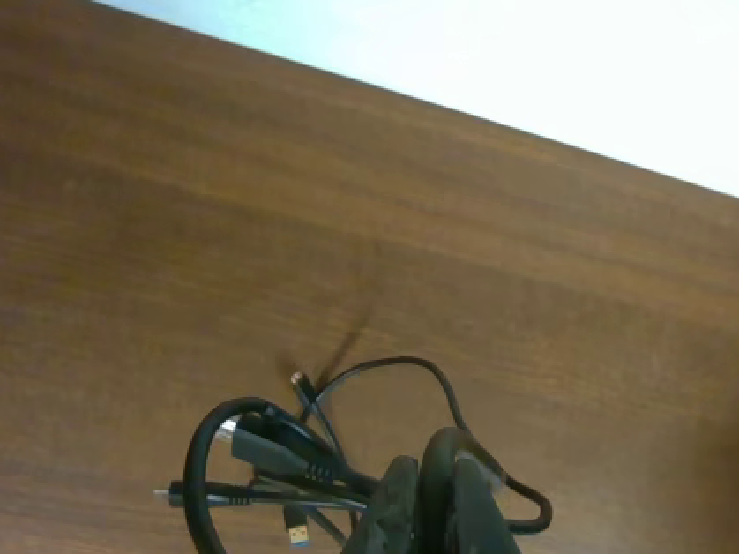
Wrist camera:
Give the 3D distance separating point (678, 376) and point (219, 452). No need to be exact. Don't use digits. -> forty-one centimetres
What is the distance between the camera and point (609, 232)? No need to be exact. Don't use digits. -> fifty-four centimetres
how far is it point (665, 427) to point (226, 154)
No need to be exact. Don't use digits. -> forty-seven centimetres
